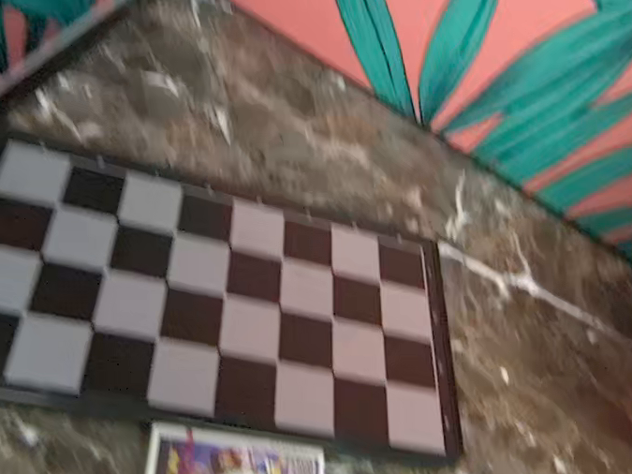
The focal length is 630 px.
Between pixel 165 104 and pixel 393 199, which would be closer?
pixel 165 104

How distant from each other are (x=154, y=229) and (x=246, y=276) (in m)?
0.06

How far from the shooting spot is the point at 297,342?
0.34 meters

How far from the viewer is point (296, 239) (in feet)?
1.26

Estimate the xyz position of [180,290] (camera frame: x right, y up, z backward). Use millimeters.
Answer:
(-73, -27, -336)

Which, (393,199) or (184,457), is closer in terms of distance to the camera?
(184,457)

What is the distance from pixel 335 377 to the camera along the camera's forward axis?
1.112 ft

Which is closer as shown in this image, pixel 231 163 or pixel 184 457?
pixel 184 457

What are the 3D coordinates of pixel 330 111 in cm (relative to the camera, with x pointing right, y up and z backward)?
(1.2, 9.3, -50.7)

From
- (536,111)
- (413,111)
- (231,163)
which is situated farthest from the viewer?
(413,111)

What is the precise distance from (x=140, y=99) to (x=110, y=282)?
16.2cm

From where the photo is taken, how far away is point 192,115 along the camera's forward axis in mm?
451

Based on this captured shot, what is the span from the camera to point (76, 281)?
12.48 inches

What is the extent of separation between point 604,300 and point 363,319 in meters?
0.24

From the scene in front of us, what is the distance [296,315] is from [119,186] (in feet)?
0.40

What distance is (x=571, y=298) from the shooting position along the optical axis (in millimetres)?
484

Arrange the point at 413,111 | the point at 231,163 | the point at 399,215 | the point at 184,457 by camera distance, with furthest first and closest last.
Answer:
the point at 413,111
the point at 399,215
the point at 231,163
the point at 184,457

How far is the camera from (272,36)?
533 mm

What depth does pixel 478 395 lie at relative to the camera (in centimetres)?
40.2

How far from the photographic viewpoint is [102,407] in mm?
290

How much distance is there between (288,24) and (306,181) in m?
0.17

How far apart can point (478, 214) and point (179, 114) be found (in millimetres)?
240

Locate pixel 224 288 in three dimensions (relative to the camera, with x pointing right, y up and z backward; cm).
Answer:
(-5.1, -2.7, -34.7)
